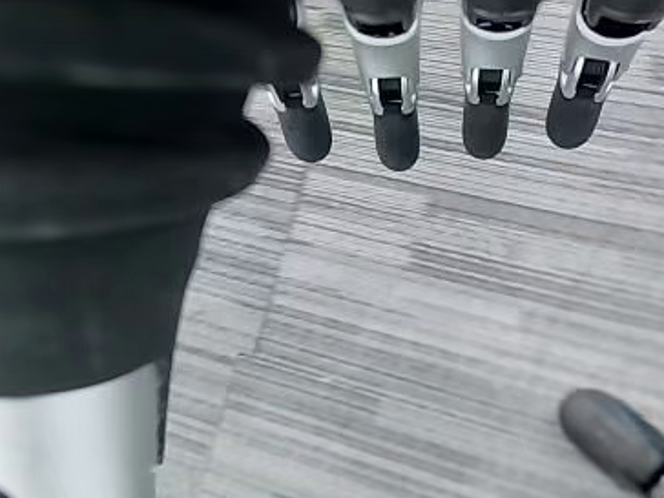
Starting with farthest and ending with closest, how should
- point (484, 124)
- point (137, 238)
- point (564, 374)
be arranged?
point (564, 374), point (484, 124), point (137, 238)

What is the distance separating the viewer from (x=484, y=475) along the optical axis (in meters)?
0.574

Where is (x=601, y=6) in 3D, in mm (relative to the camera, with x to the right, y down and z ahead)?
(48, -43, 102)

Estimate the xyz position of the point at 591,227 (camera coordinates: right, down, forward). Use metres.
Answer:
(0.271, -0.023, 0.584)

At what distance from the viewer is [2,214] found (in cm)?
5.6

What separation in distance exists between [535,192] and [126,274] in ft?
1.961

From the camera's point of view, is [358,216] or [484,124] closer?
[484,124]

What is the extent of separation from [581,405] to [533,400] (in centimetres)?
4.6

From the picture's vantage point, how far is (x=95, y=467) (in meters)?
0.081

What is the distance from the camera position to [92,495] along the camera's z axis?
0.083m

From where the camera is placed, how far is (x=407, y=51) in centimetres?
14.6

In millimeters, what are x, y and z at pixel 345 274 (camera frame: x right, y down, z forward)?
(17, 29, 663)

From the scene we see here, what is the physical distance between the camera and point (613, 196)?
0.583 metres

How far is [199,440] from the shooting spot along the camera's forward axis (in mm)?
687

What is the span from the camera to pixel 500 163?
0.627 metres

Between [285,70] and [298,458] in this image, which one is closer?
[285,70]

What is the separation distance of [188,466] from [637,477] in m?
0.490

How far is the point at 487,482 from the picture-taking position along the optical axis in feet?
1.875

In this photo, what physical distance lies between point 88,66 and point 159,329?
0.118ft

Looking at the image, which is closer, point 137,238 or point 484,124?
point 137,238

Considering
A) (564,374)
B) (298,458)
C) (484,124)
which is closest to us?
(484,124)

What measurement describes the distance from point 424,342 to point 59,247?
58.3cm
